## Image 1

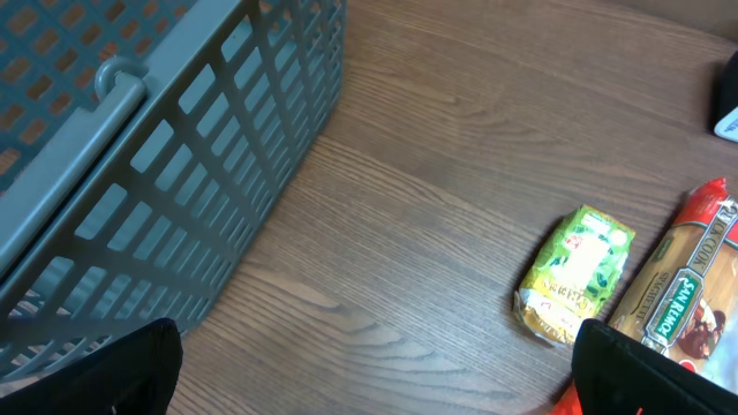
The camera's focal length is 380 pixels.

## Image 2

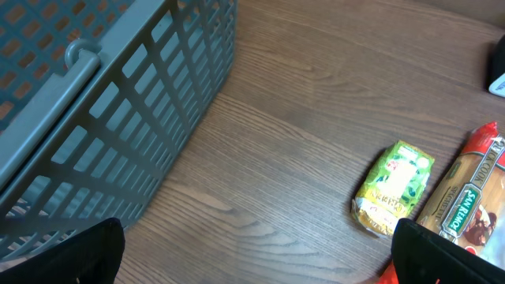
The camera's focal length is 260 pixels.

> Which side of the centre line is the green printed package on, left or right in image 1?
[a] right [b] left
[a]
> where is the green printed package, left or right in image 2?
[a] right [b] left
[a]
